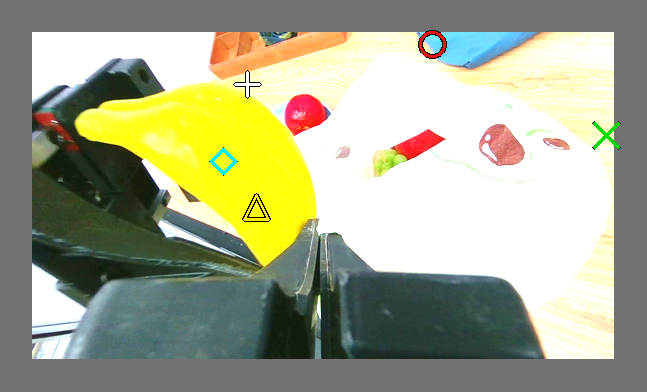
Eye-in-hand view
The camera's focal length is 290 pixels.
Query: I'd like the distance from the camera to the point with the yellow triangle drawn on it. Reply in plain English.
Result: In this image, the depth of the point with the yellow triangle drawn on it is roughly 4.7 in.
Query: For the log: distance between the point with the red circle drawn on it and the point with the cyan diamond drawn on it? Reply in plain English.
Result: In the real scene, the point with the red circle drawn on it and the point with the cyan diamond drawn on it are separated by 19.7 in, point to point.
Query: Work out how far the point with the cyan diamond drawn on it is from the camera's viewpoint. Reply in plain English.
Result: The point with the cyan diamond drawn on it sits 4.4 in from the camera.
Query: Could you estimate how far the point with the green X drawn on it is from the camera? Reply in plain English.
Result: In camera coordinates, the point with the green X drawn on it has a depth of 14.7 in.
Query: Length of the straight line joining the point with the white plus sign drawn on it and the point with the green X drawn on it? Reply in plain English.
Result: From the point with the white plus sign drawn on it to the point with the green X drawn on it it is 26.1 in.
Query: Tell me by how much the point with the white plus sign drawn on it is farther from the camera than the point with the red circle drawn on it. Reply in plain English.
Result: Behind the point with the red circle drawn on it, at a greater camera distance, sits the point with the white plus sign drawn on it, by 8.5 in.
